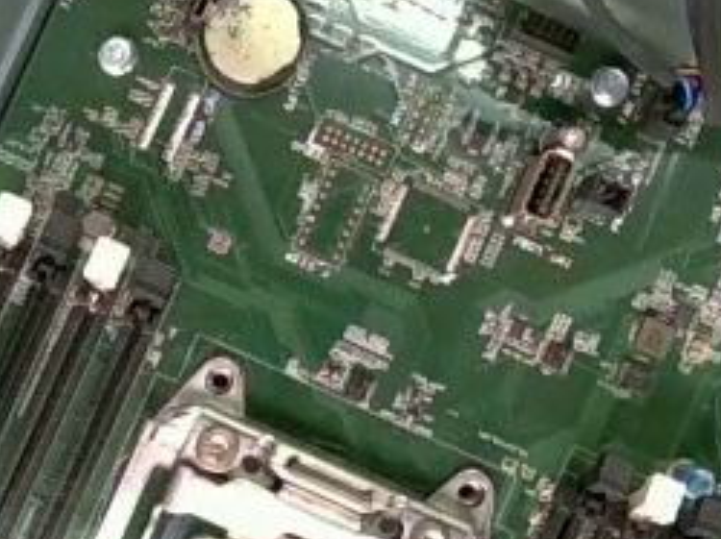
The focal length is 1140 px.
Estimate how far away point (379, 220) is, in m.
0.233
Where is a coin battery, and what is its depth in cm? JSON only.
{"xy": [249, 36], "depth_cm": 22.9}
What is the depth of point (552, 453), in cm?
23.2
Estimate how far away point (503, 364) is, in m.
0.233
